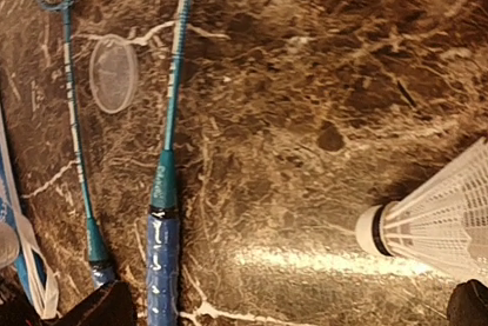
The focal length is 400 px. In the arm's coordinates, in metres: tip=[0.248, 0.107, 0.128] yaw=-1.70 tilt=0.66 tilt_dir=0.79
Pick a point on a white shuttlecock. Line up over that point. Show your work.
White shuttlecock: pixel (482, 245)
Where the gripper would land: (399, 209)
Offset right in the image ≈ 0.037 m
Offset up in the image ≈ -0.023 m
Image right, in the arm's axes = (cos(yaw), sin(yaw)) = (cos(-1.70), sin(-1.70)) = (-0.129, -0.992)
Image up, in the arm's axes = (-sin(yaw), cos(yaw)) = (0.992, -0.129)
Move = offset right × image right + offset up × image up = 0.037 × (-0.129, -0.992) + (-0.023) × (0.992, -0.129) = (-0.028, -0.034) m
Target = tip + move = (0.248, 0.107) + (-0.028, -0.034) = (0.220, 0.073) m
Length of the move = √((-0.028)² + (-0.034)²) = 0.044 m
Lined up before moving (within 0.02 m)? 0.044 ≥ 0.02, so no
